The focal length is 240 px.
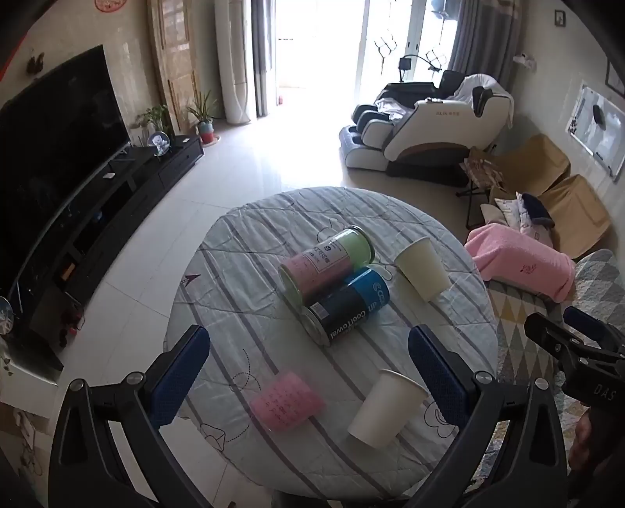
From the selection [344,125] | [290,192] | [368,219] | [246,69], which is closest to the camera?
[368,219]

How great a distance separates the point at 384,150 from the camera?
1.538 m

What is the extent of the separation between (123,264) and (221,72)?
6.689 ft

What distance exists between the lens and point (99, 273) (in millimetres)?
1052

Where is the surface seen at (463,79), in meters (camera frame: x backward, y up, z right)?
(-1.311, 1.543, 1.352)

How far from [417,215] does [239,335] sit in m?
0.409

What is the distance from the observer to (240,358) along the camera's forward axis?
0.293 m

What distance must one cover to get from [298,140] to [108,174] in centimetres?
162.5

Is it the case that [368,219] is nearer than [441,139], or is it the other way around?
[368,219]

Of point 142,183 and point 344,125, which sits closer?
point 142,183

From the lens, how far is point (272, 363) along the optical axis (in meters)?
0.292

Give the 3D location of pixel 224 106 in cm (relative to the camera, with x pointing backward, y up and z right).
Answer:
(-215.8, 165.0, -90.6)

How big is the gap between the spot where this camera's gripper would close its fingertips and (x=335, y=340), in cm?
17.5

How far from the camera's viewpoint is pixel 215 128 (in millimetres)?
2230

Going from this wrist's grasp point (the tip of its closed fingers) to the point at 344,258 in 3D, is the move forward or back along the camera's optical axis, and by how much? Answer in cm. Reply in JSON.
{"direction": "forward", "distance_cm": 19.3}

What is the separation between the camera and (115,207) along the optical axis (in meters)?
1.143

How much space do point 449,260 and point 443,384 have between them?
396mm

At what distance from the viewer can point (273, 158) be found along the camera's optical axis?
1.817m

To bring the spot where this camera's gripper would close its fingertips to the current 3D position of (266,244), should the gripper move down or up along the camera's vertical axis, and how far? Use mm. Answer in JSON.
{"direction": "up", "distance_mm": 56}

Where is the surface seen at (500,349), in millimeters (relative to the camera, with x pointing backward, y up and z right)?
(-596, -325, 680)

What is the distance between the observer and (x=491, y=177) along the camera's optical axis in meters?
1.233

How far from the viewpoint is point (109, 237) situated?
1.093 m

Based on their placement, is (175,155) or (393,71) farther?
(393,71)

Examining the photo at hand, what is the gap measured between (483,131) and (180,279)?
2267 mm

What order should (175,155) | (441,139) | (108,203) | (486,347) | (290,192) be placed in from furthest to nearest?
(175,155) > (441,139) > (108,203) > (290,192) > (486,347)

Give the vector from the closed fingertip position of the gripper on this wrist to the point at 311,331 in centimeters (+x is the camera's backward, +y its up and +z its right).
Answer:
(-18.8, -6.6, 0.7)

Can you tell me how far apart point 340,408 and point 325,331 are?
0.106m
